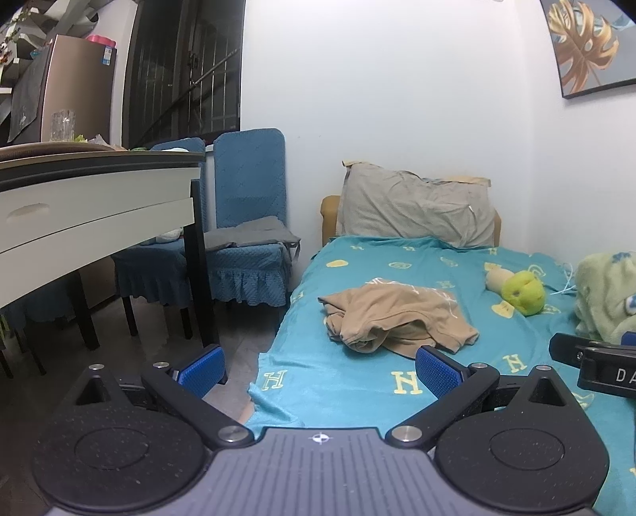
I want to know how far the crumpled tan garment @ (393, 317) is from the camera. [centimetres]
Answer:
47.8cm.
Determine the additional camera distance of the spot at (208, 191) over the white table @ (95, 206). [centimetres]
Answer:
97.0cm.
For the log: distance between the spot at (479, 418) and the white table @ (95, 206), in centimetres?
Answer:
56.9cm.
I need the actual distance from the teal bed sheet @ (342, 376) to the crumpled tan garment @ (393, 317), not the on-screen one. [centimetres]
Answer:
12.8cm.
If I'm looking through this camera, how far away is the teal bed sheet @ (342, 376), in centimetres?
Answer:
43.8cm.
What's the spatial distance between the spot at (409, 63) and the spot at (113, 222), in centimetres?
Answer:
138.3cm.
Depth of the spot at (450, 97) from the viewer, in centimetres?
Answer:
113.2cm.
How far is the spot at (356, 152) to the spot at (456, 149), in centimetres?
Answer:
48.0cm.
